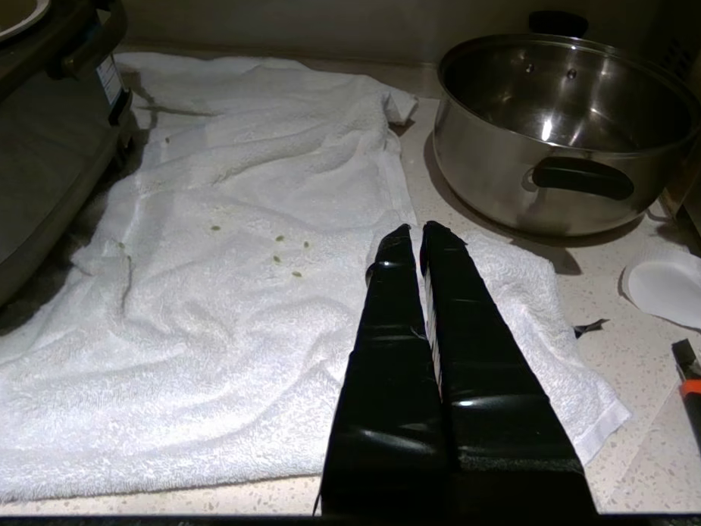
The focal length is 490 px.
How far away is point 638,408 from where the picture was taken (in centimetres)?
35.2

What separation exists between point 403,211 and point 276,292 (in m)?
0.159

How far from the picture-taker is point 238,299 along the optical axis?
1.317 ft

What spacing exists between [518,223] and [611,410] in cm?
19.8

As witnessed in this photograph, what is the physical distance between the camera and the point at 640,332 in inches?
15.68

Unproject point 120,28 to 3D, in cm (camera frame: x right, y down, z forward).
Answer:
(-20.8, -21.3, 45.6)

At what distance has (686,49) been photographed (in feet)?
1.642

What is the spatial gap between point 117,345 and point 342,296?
0.171m

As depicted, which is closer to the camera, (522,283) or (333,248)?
(522,283)

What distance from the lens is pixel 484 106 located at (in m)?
0.558

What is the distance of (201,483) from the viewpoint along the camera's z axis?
11.97 inches

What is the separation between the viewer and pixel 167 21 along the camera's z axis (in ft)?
2.244

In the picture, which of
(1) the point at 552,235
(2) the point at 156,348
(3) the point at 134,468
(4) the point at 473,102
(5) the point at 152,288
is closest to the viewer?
(3) the point at 134,468

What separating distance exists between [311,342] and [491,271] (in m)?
0.144

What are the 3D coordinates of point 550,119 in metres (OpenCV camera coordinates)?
(0.238, -0.171, 0.562)

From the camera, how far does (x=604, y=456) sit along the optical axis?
0.326 m

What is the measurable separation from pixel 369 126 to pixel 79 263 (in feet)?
1.087

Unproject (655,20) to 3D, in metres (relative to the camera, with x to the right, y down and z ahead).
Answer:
(0.380, -0.302, 0.578)

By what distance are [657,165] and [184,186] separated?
0.437 meters

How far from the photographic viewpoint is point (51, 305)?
1.299 ft

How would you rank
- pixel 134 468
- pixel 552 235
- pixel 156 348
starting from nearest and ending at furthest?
pixel 134 468
pixel 156 348
pixel 552 235

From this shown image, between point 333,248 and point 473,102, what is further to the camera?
point 473,102

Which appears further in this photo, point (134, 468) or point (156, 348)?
point (156, 348)
